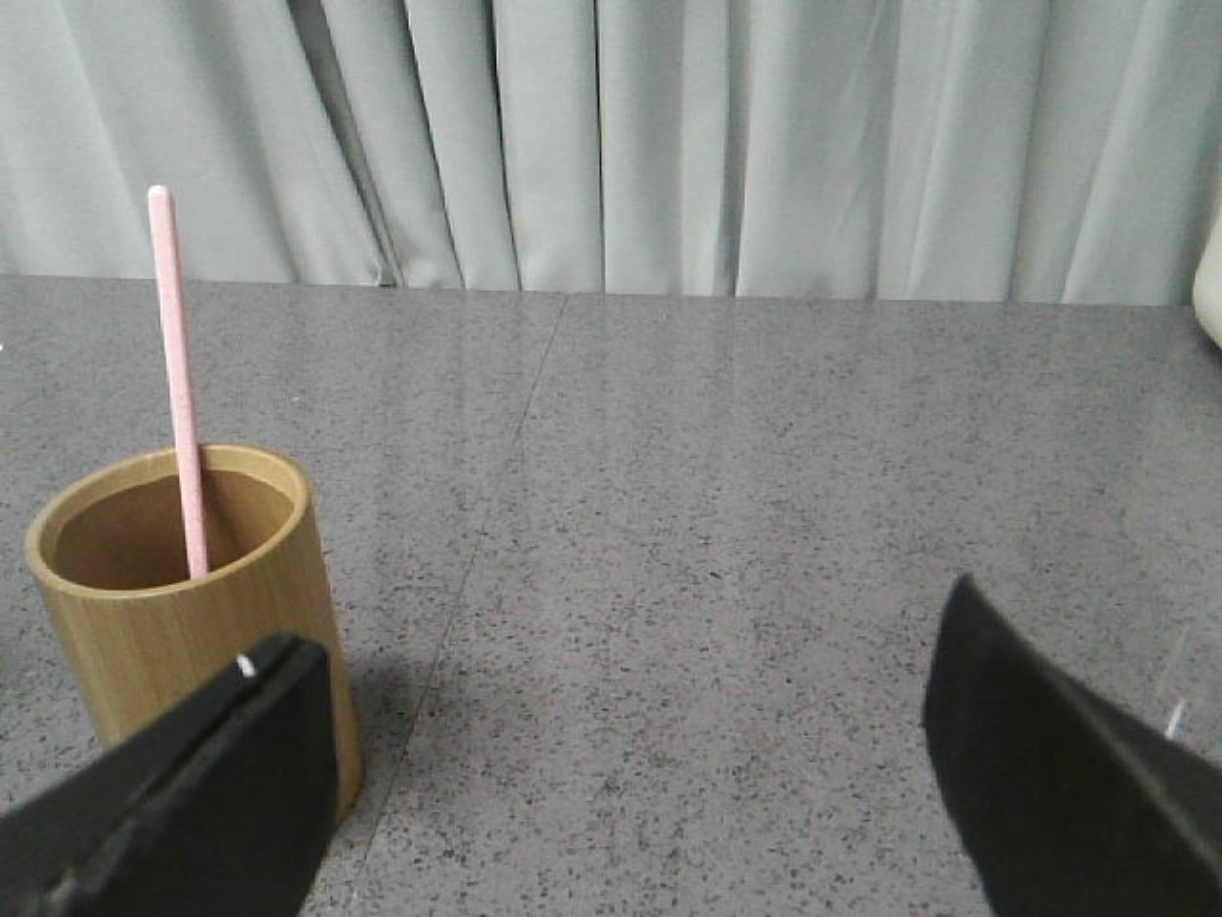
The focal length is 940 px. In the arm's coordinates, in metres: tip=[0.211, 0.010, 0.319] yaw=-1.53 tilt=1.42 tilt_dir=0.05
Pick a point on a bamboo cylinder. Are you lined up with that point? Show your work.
Bamboo cylinder: at (182, 612)
Going straight down, the gripper lands: below the image
Offset right in the image ≈ -0.127 m
Offset up in the image ≈ 0.122 m
Image right, in the arm's axes = (cos(yaw), sin(yaw)) = (cos(-1.53), sin(-1.53)) = (0.041, -0.999)
Image up, in the arm's axes = (-sin(yaw), cos(yaw)) = (0.999, 0.041)
Move = offset right × image right + offset up × image up = -0.127 × (0.041, -0.999) + 0.122 × (0.999, 0.041) = (0.117, 0.132) m
Target = tip + move = (0.211, 0.010) + (0.117, 0.132) = (0.328, 0.142) m
Length of the move = √(0.117² + 0.132²) = 0.176 m
Lined up (within 0.02 m)? 0.176 ≥ 0.02, so no
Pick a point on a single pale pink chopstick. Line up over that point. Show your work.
Single pale pink chopstick: at (178, 365)
Going straight down, the gripper lands: below the image
Offset right in the image ≈ -0.150 m
Offset up in the image ≈ 0.203 m
Image right, in the arm's axes = (cos(yaw), sin(yaw)) = (cos(-1.53), sin(-1.53)) = (0.041, -0.999)
Image up, in the arm's axes = (-sin(yaw), cos(yaw)) = (0.999, 0.041)
Move = offset right × image right + offset up × image up = -0.150 × (0.041, -0.999) + 0.203 × (0.999, 0.041) = (0.197, 0.158) m
Target = tip + move = (0.211, 0.010) + (0.197, 0.158) = (0.408, 0.168) m
Length of the move = √(0.197² + 0.158²) = 0.253 m
Lined up before moving (within 0.02 m)? 0.253 ≥ 0.02, so no
